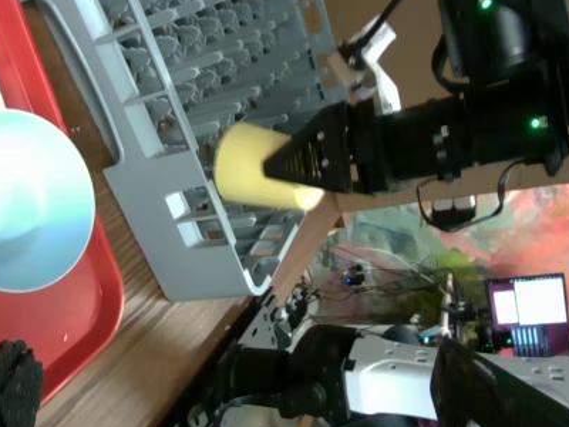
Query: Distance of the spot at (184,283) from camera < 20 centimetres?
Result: Nope.
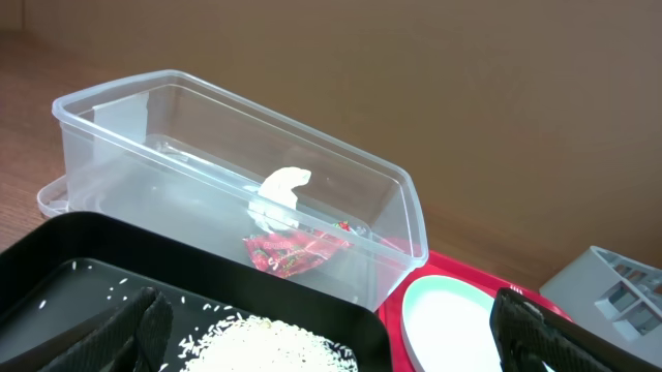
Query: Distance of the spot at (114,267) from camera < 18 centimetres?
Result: Nope.
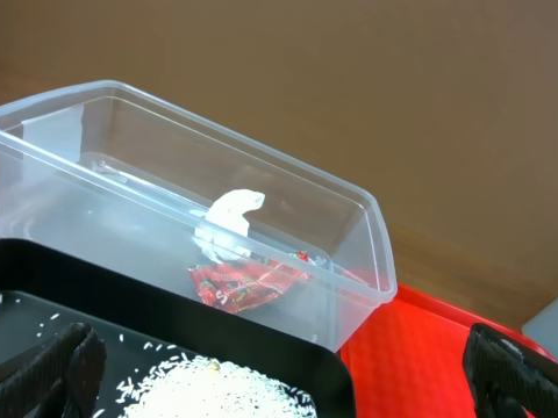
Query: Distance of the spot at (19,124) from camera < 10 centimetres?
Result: Nope.
